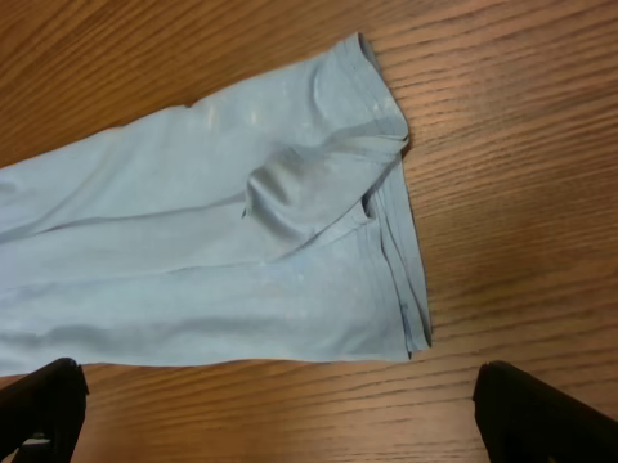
1. How long is a straight line from the fingertips to the grey-beige garment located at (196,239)? Give it in meters.
0.232 m
